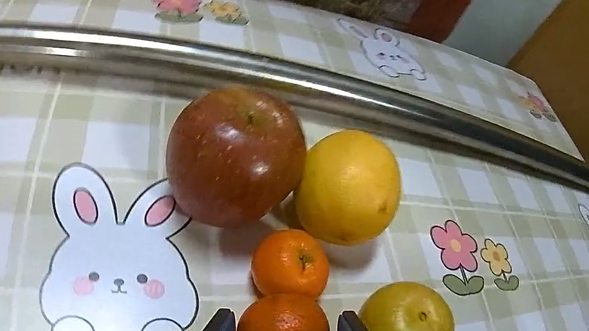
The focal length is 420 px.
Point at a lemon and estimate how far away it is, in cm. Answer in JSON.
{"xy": [347, 185], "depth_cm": 17.7}
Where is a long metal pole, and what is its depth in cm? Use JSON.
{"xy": [193, 60], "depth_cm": 22.0}
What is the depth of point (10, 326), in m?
0.13
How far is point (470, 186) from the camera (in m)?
0.29
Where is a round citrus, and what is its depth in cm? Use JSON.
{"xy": [407, 317], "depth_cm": 15.9}
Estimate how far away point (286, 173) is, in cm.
17.1
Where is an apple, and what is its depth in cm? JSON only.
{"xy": [236, 156], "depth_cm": 15.9}
